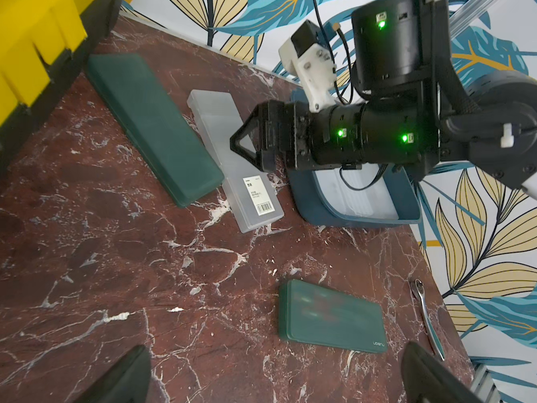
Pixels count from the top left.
jaw tips to the green case seen at (124,81) forward along the tool axis:
29 cm
the green case seen at (124,81) lateral position vs fingertips:
18 cm to the left
in-hand camera vertical offset from the gripper's centerline to the green case seen at (124,81):
6 cm up
